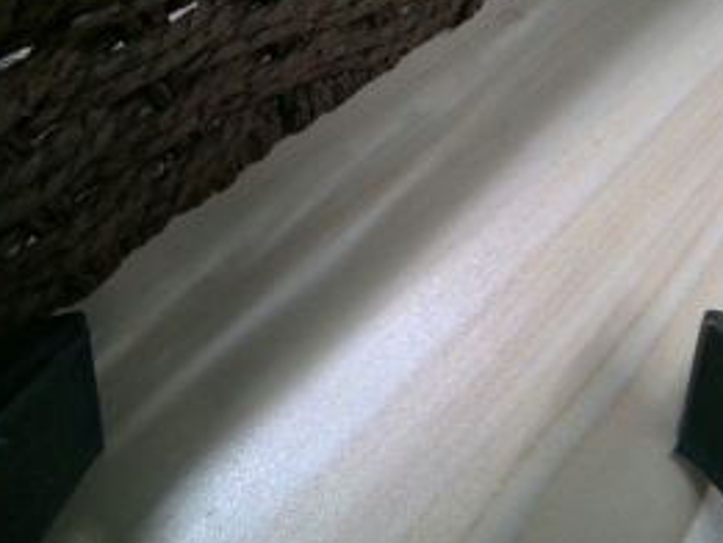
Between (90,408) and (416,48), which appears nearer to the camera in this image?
(90,408)

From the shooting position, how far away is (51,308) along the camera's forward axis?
0.300 ft

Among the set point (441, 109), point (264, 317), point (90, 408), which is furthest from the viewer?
point (441, 109)

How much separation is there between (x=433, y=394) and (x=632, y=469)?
0.032m

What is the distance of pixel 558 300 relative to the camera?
108mm

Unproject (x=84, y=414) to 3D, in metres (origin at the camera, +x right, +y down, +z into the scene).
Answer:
(-0.037, 0.019, 0.077)

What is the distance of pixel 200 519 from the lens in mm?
87

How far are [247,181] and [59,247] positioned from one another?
39mm

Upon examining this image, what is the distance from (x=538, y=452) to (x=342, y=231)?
0.167 feet

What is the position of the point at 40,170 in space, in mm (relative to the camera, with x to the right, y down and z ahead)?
(-44, -14, 79)

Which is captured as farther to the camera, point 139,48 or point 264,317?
point 264,317

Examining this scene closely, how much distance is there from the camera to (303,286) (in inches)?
4.18

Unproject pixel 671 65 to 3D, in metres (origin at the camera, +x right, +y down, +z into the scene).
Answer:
(0.068, -0.045, 0.137)

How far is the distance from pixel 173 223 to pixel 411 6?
6.4 centimetres

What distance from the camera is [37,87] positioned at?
7.3 cm

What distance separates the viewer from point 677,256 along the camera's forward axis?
114 millimetres

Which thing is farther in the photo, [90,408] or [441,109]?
[441,109]

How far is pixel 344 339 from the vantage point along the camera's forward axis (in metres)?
0.102

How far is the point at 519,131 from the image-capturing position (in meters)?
0.126

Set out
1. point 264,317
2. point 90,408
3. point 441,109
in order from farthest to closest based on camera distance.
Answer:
point 441,109
point 264,317
point 90,408

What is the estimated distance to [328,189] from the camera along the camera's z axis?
11.6 centimetres

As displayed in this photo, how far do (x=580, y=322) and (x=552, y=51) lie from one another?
0.217 feet

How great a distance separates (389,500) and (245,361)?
0.032 meters
